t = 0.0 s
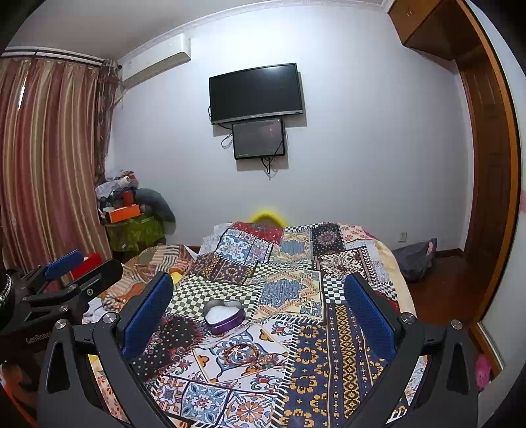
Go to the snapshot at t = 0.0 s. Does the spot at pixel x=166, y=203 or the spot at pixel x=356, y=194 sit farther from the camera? The spot at pixel x=166, y=203.
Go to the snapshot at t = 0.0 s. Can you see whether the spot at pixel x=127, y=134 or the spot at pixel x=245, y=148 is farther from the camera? The spot at pixel x=127, y=134.
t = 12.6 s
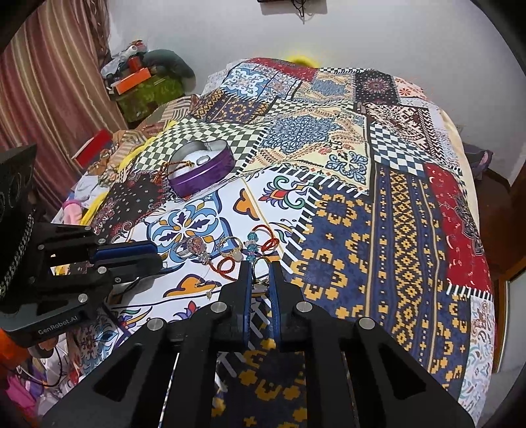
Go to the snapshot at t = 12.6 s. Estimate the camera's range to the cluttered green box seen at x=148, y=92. 1.18 meters.
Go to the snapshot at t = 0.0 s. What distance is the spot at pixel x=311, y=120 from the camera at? 1.39 meters.
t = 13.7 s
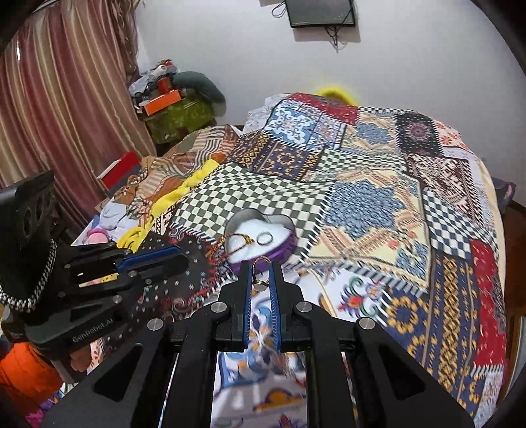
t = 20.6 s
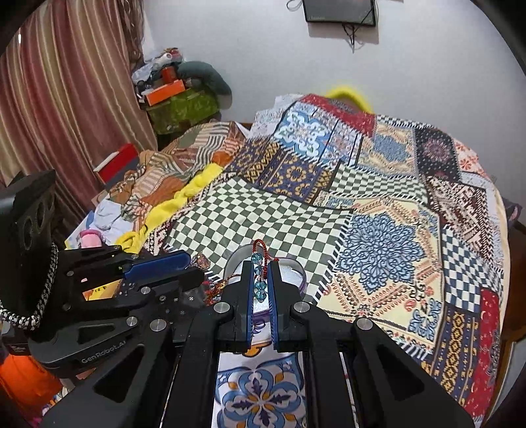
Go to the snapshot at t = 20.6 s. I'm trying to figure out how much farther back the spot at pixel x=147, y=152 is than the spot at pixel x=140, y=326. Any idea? 0.79 meters.
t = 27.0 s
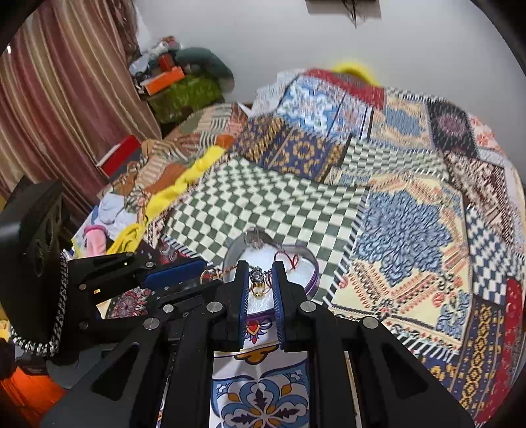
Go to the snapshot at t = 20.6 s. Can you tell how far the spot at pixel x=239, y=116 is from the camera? 1.57 meters.
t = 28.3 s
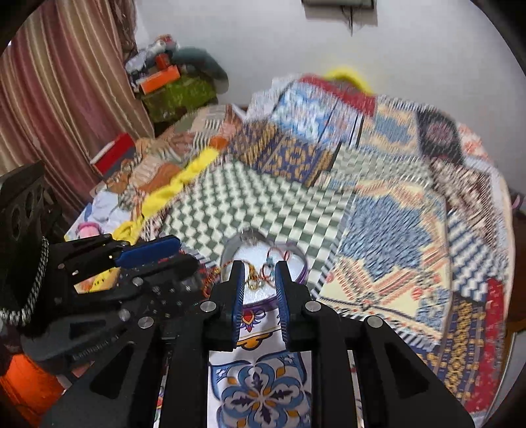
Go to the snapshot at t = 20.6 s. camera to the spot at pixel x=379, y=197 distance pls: 0.31 meters.
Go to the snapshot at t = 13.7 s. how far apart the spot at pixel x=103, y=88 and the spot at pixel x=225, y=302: 2.00 meters.
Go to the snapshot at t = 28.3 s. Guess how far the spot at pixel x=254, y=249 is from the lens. 0.25 meters.
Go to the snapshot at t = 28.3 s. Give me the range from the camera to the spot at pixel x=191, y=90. 1.24 meters.
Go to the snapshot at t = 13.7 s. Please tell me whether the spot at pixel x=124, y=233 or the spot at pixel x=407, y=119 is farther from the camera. The spot at pixel x=124, y=233.
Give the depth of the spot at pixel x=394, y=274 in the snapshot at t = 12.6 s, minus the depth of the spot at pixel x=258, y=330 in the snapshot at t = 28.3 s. -0.06 meters.
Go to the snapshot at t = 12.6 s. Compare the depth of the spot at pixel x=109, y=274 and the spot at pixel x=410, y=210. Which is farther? The spot at pixel x=410, y=210.
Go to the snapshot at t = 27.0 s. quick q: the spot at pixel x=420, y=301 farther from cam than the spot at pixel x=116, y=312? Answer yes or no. No.
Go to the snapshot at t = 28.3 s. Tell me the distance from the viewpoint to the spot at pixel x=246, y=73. 1.22 meters.
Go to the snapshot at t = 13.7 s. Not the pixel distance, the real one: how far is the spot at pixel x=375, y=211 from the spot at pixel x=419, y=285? 0.13 meters.
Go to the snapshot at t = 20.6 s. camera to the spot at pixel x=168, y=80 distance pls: 1.07 meters.
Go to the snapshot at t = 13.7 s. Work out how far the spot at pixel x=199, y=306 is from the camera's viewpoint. 0.23 meters.
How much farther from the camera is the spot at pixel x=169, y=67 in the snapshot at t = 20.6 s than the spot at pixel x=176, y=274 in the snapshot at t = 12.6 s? 0.87 meters.
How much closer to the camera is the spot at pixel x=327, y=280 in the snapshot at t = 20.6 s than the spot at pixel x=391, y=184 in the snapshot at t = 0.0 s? 1.14 meters.
